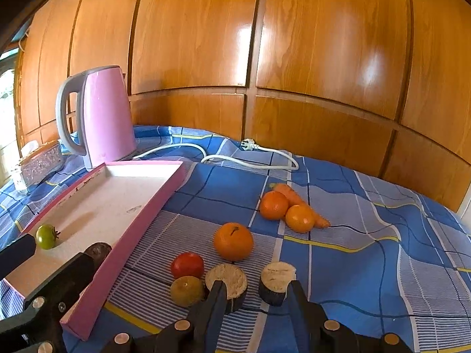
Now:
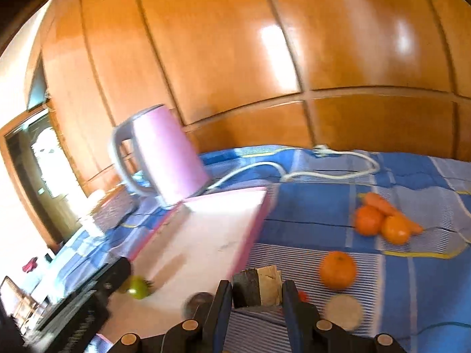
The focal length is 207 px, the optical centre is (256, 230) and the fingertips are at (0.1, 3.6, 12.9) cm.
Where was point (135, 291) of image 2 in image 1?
[42, 239]
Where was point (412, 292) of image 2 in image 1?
[308, 274]
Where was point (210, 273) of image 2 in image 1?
[114, 230]
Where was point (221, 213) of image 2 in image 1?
[137, 180]
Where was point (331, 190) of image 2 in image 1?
[245, 177]
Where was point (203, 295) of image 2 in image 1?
[101, 245]
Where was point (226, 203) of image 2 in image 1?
[143, 172]
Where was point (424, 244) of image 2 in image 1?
[327, 237]
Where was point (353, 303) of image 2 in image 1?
[240, 272]
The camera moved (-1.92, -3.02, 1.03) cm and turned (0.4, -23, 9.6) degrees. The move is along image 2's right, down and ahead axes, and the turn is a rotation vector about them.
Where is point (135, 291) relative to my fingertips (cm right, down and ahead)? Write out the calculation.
In image 1: (42, 239)
Lens distortion: too large to triangulate
Depth by eye ≈ 22.8 cm
Right of the camera ≈ -15.8 cm
Down from the camera ≈ 8.0 cm
From the fingertips = (right, down, depth) - fingertips = (-15.8, 8.0, 22.8) - (0.1, 3.6, 12.9) = (-15.9, 4.4, 9.9) cm
Between the fingers? no
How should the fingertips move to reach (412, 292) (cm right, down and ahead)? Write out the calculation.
In image 1: (308, 274)
Lens distortion: too large to triangulate
Depth by eye ≈ 15.4 cm
Right of the camera ≈ 15.5 cm
Down from the camera ≈ 6.1 cm
From the fingertips = (right, down, depth) - fingertips = (15.5, 6.1, 15.4) - (0.1, 3.6, 12.9) = (15.4, 2.5, 2.5) cm
Between the fingers? no
